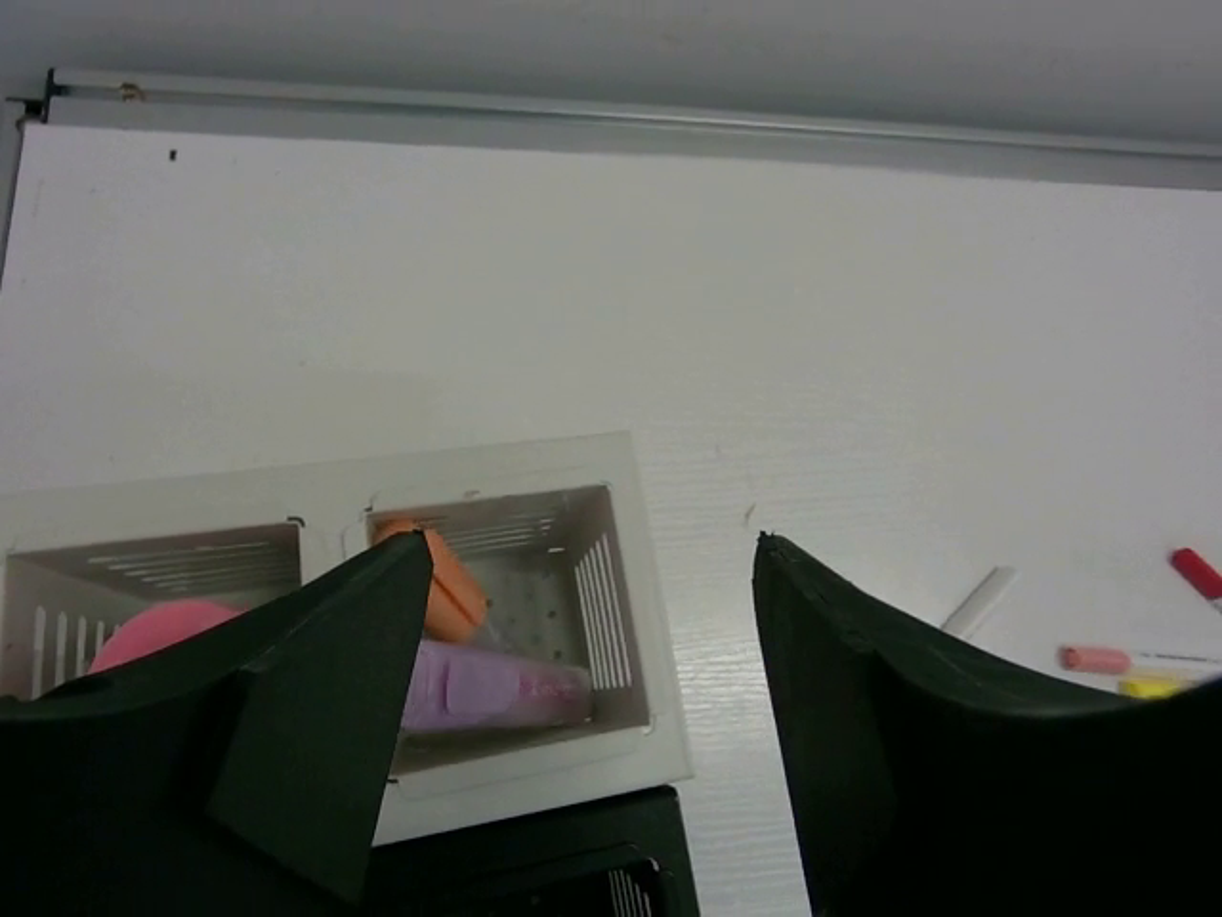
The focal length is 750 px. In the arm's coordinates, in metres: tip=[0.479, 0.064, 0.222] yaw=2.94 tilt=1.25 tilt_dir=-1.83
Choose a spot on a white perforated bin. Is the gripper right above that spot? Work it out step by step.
White perforated bin: pixel (545, 516)
Going straight down, the gripper lands at: (531, 660)
Gap right in the image ≈ 0.000 m
Gap up in the image ≈ 0.042 m
Image right, in the arm's axes = (cos(yaw), sin(yaw)) = (cos(2.94), sin(2.94)) = (-0.980, 0.200)
Image up, in the arm's axes = (-sin(yaw), cos(yaw)) = (-0.200, -0.980)
Move = gap right × image right + gap up × image up = 0.000 × (-0.980, 0.200) + 0.042 × (-0.200, -0.980) = (-0.008, -0.041) m
Goal = tip + move = (0.479, 0.064) + (-0.008, -0.041) = (0.471, 0.023) m
Distance to move = √((-0.008)² + (-0.041)²) = 0.042 m
Lined up (within 0.02 m)? 0.042 ≥ 0.02, so no
